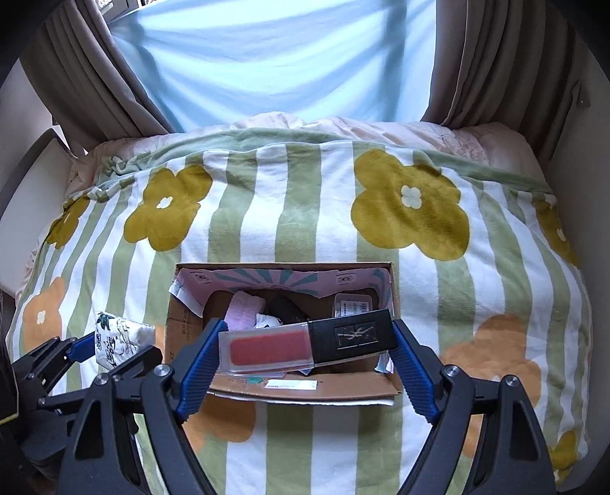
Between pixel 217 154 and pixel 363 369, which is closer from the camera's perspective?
pixel 363 369

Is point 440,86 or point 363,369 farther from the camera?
point 440,86

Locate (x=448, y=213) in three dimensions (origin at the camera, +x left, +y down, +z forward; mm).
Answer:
(-277, -92, 384)

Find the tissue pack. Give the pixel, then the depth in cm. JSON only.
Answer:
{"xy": [120, 337], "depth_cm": 12.0}

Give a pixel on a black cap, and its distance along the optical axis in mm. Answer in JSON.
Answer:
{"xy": [350, 338], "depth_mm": 98}

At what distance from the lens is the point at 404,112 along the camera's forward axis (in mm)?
698

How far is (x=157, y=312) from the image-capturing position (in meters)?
0.384

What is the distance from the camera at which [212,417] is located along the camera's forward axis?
0.996 ft

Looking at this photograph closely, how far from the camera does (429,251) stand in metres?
0.365

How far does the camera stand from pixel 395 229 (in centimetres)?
39.1

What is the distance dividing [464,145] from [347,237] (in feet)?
1.614

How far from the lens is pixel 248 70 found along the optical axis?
596 mm

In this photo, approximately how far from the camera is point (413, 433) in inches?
10.48

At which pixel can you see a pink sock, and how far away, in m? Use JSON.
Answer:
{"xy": [246, 310], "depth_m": 0.347}

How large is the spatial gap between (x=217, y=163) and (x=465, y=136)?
699 mm

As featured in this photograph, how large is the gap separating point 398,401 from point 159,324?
1.470 feet

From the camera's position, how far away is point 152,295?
1.294 feet

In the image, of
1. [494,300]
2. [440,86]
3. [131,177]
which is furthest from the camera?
[131,177]

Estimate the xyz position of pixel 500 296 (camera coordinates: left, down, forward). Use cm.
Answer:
(-33.8, 6.3, 29.5)

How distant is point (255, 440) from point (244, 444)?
0.021 meters
